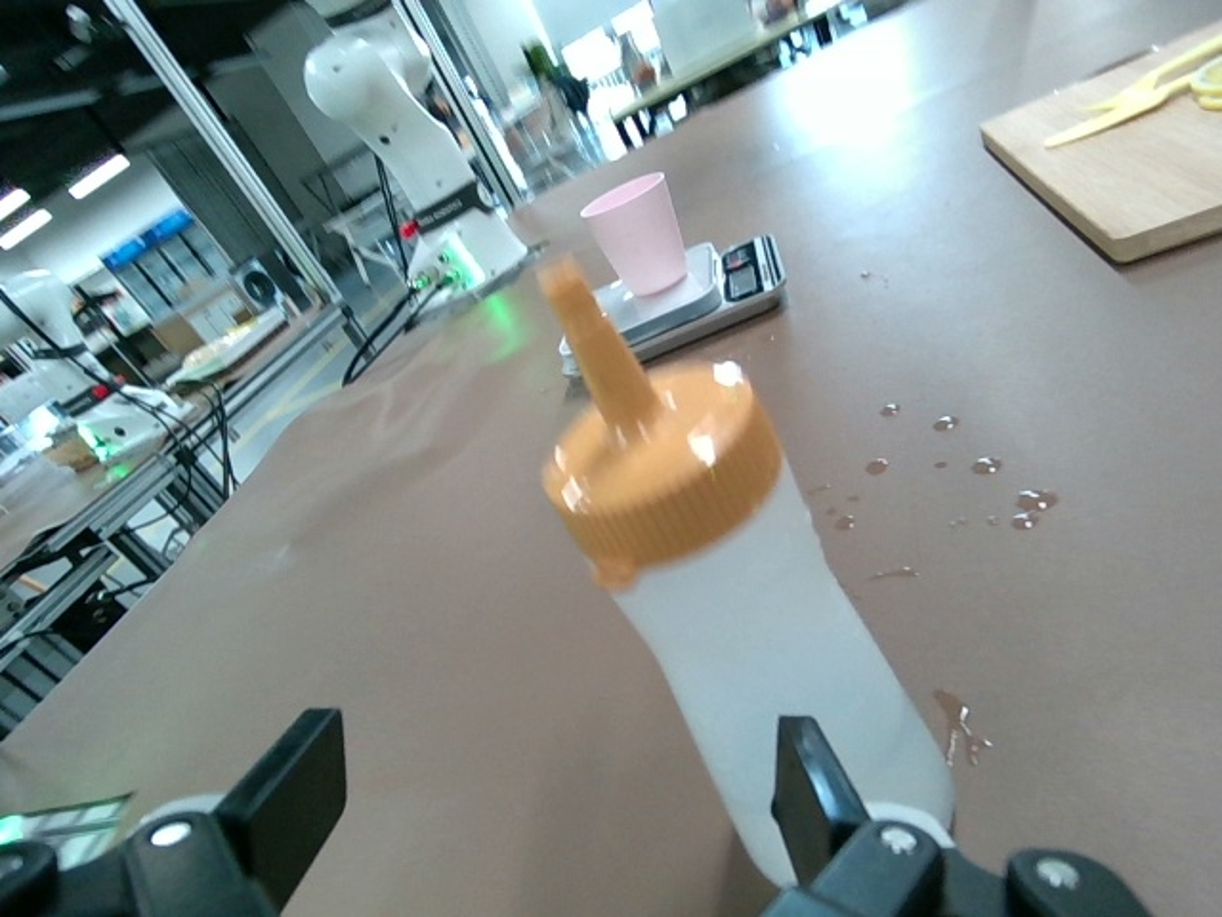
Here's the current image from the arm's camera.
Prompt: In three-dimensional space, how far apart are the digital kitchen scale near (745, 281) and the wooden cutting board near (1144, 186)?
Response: about 27.4 centimetres

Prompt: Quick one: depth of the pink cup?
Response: about 60.0 centimetres

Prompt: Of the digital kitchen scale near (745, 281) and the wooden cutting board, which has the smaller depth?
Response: the wooden cutting board

